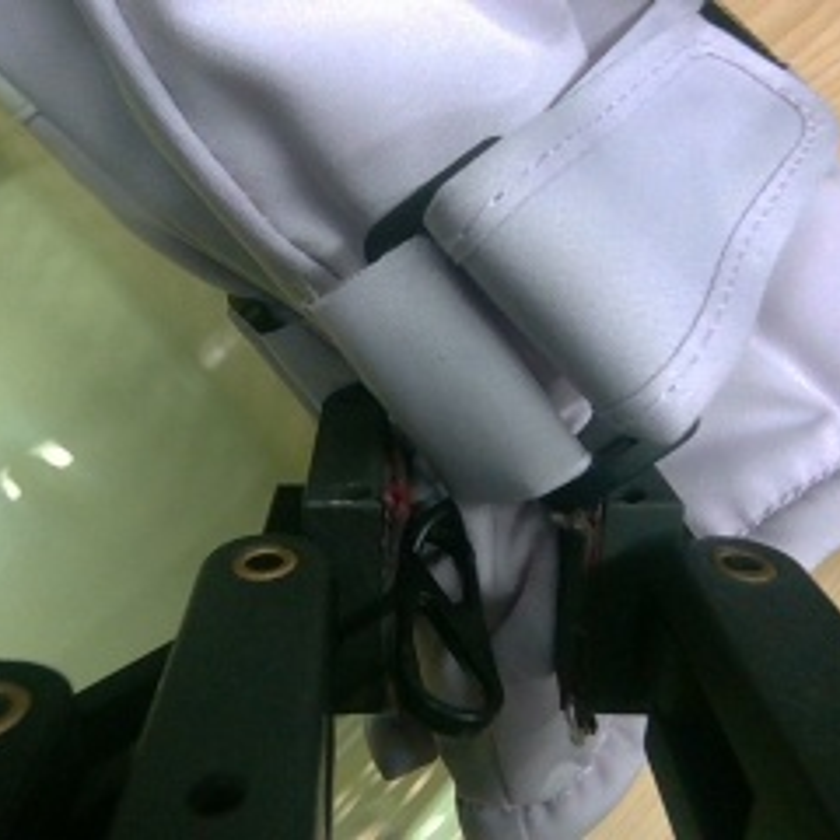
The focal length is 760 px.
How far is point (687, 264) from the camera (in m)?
0.07
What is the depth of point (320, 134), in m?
0.08
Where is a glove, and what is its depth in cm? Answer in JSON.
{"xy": [649, 271], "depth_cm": 7.4}
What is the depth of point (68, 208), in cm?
29.2
